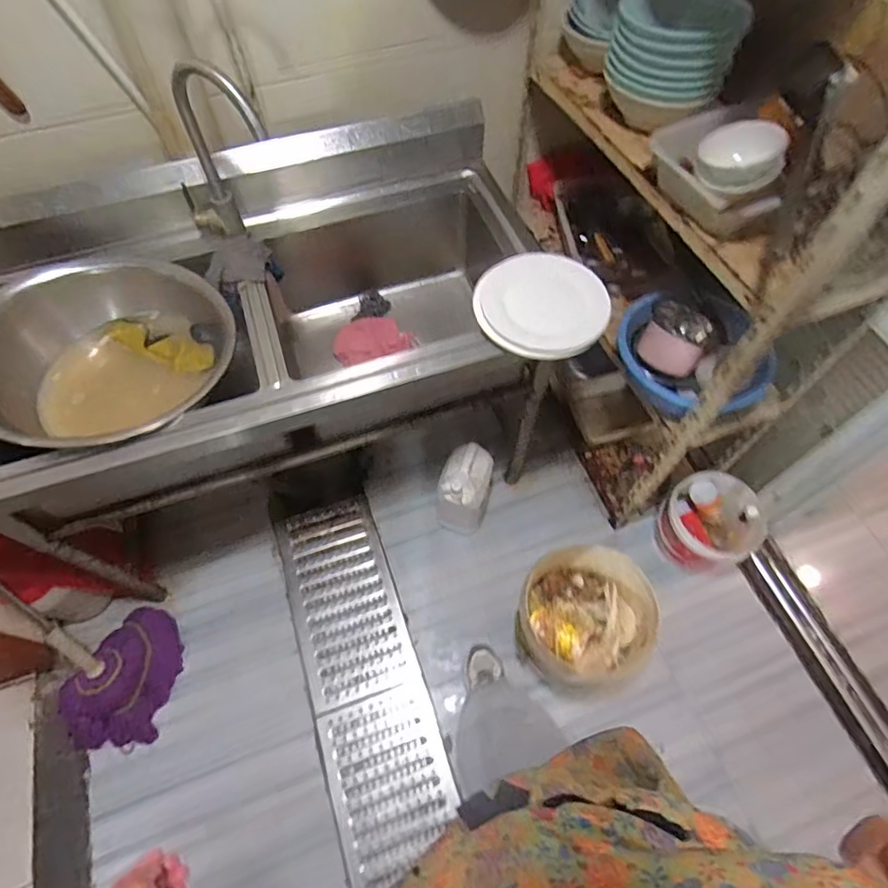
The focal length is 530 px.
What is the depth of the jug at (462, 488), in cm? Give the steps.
Opposite edges: (473, 442), (454, 531)
Physical size ≈ 26.1 cm
Size in pixels = √((473 - 454)² + (531 - 442)²) = 91 px
Depth = focal length × physical size / size in pixels = 530 × 26.1 / 91 = 152.0 cm
